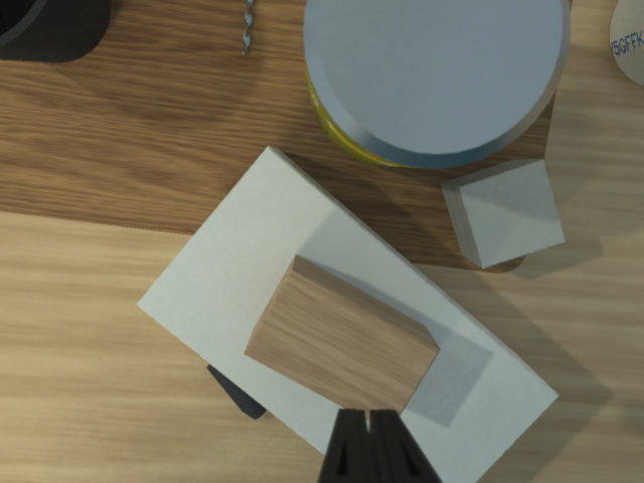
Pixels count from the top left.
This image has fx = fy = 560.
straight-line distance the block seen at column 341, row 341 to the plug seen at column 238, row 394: 10 cm
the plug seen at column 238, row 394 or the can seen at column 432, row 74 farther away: the plug
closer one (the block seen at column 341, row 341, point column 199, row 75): the block seen at column 341, row 341
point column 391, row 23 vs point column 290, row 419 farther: point column 290, row 419
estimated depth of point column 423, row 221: 27 cm
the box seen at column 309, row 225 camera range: 22 cm
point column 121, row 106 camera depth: 26 cm
